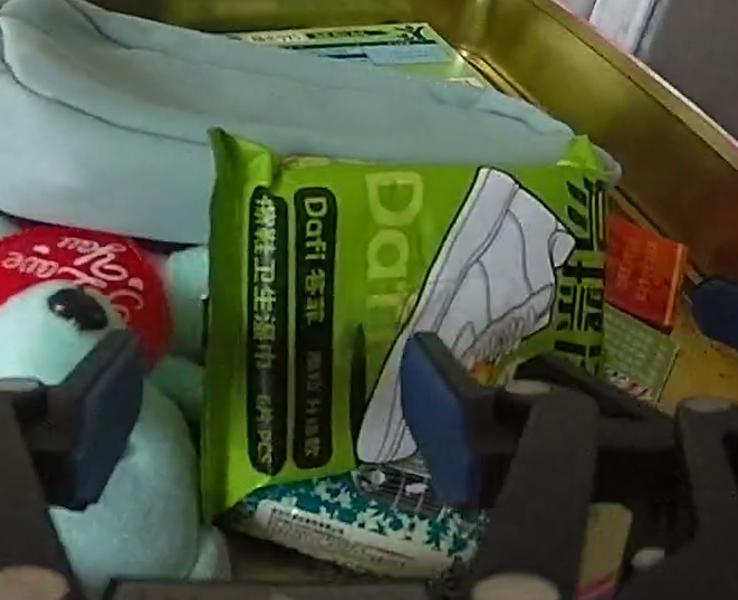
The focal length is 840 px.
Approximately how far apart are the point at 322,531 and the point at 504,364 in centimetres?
6.9

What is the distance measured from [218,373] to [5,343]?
49 millimetres

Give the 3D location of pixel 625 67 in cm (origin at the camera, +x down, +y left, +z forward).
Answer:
(-10.1, -11.8, 35.6)

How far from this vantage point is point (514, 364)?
23.3 centimetres

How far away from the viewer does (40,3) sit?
209 mm

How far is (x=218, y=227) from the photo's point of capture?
18.2 cm

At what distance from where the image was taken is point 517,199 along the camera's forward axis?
0.220m

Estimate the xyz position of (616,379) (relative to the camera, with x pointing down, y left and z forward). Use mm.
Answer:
(27, -78, 257)

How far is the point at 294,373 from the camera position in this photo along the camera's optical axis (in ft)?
0.641

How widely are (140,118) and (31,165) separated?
29 millimetres

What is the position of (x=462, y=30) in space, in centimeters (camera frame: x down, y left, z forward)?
(-14.5, -5.3, 43.6)

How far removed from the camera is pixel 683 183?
1.114 feet

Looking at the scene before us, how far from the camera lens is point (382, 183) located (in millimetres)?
199

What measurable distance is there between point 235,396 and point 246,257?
0.032 meters

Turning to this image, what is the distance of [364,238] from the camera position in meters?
0.199

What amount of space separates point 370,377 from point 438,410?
83mm

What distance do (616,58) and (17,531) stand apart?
0.348 m

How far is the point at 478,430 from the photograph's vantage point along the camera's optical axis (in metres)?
0.112
